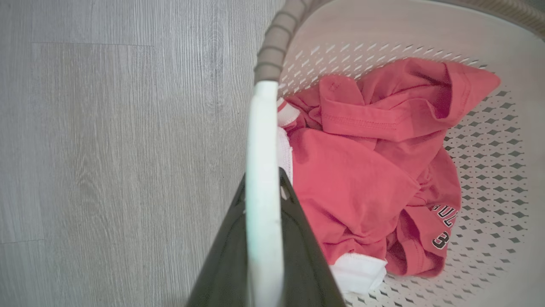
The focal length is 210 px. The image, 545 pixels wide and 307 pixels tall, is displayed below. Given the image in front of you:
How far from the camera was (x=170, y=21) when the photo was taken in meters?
0.374

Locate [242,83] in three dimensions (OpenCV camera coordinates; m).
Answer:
(-0.054, -0.122, 0.405)

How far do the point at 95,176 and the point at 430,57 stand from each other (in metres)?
0.468

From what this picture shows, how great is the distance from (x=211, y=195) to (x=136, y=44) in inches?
11.68

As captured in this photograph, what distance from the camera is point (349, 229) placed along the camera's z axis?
0.585 ft

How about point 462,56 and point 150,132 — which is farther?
point 150,132

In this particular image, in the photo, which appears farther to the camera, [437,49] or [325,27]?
[437,49]

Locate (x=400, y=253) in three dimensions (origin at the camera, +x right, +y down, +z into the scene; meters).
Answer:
(0.130, 0.108, 0.203)

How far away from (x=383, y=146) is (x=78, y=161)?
1.439ft

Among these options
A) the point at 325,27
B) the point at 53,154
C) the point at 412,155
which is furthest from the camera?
the point at 53,154

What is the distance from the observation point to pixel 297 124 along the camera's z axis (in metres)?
0.197

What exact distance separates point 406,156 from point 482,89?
0.275 feet

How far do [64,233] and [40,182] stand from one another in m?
0.089

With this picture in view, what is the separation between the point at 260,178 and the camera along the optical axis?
7.0cm

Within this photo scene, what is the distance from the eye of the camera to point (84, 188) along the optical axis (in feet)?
1.071

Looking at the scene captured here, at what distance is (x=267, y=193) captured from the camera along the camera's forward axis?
6.9 cm

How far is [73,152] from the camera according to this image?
0.324 meters

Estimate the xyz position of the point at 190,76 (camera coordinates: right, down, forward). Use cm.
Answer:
(-14.8, -12.8, 38.0)

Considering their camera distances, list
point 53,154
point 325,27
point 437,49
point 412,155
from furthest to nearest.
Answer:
point 53,154, point 412,155, point 437,49, point 325,27

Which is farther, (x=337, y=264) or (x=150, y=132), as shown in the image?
(x=150, y=132)

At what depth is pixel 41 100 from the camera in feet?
1.033

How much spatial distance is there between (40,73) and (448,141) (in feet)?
1.999

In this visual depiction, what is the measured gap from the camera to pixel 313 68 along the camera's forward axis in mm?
168
